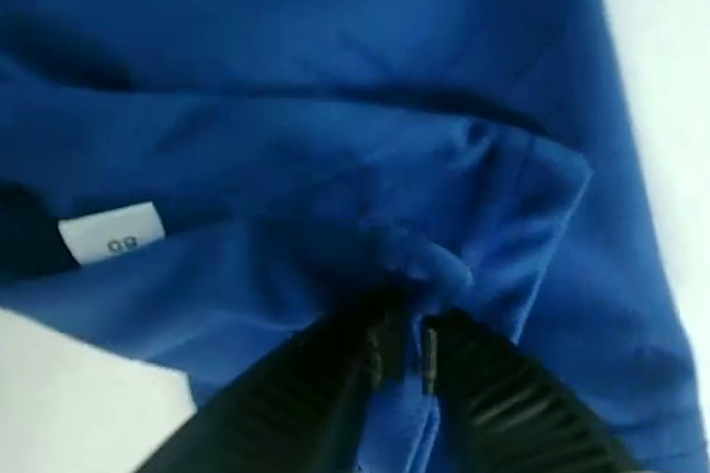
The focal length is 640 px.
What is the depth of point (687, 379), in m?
0.159
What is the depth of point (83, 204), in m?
0.133
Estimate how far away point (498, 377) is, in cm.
10.3
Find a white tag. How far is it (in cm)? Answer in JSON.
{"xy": [114, 232], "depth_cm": 13.6}
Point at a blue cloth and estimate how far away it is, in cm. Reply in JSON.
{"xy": [349, 75], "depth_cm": 13.3}
